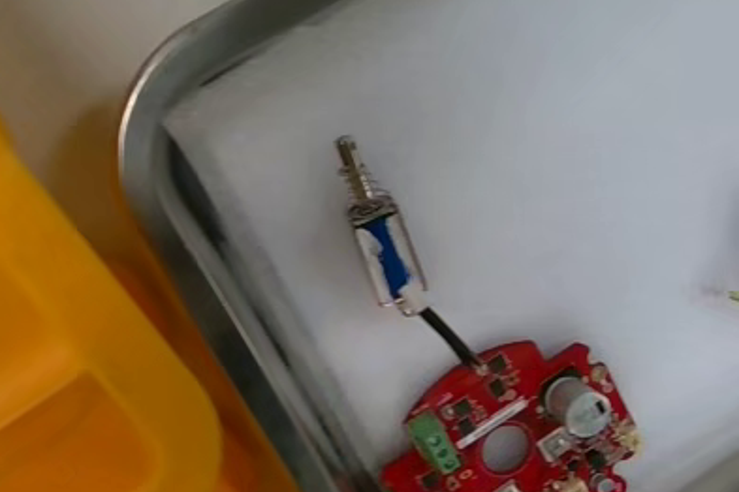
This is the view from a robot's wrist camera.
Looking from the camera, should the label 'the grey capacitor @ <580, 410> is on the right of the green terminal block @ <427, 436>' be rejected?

No.

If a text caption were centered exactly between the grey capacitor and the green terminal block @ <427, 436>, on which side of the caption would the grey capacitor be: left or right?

Right.

